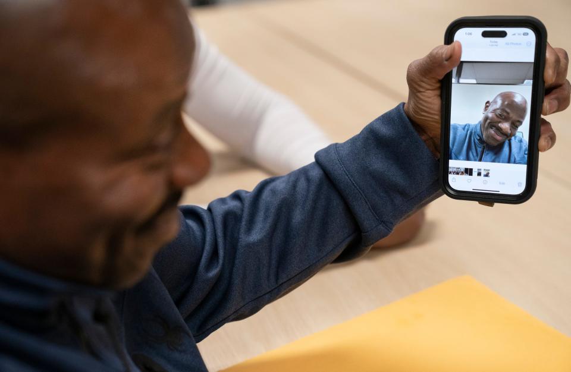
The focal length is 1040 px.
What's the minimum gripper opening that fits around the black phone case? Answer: Approximately 8.4 centimeters.
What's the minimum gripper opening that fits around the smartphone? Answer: Approximately 8.2 centimeters.
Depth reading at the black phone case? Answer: Approximately 86.9 centimeters.
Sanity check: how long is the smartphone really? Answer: Approximately 15.5 centimeters.
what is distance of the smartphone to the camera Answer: Approximately 88.4 centimeters.
